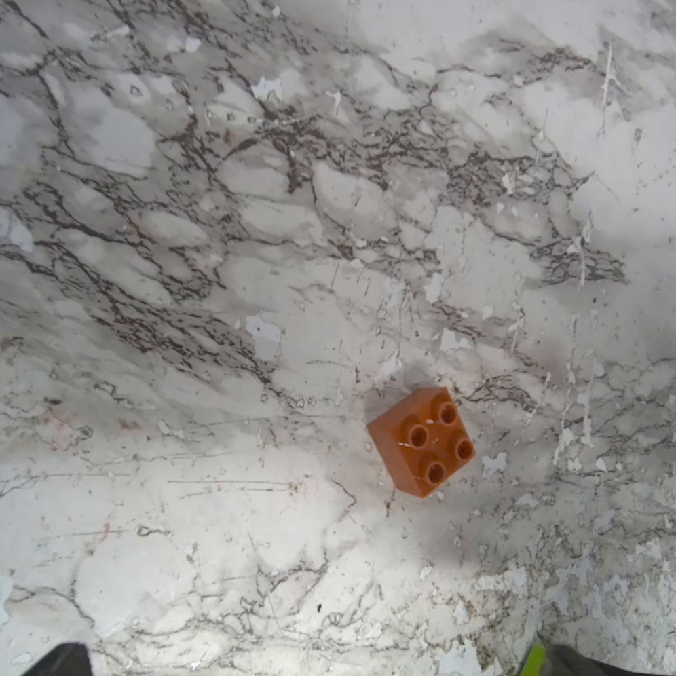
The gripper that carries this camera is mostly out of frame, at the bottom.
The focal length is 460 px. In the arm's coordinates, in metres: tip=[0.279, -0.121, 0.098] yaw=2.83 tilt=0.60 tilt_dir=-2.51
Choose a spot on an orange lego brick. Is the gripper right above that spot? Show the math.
Orange lego brick: at (420, 442)
Going straight down, the gripper lands at: (222, 547)
Offset right in the image ≈ 0.072 m
Offset up in the image ≈ 0.037 m
Image right, in the arm's axes = (cos(yaw), sin(yaw)) = (cos(2.83), sin(2.83)) = (-0.952, 0.307)
Image up, in the arm's axes = (-sin(yaw), cos(yaw)) = (-0.307, -0.952)
Move = offset right × image right + offset up × image up = 0.072 × (-0.952, 0.307) + 0.037 × (-0.307, -0.952) = (-0.080, -0.013) m
Target = tip + move = (0.279, -0.121) + (-0.080, -0.013) = (0.199, -0.134) m
Length of the move = √((-0.080)² + (-0.013)²) = 0.081 m
Lined up (within 0.02 m)? 0.081 ≥ 0.02, so no
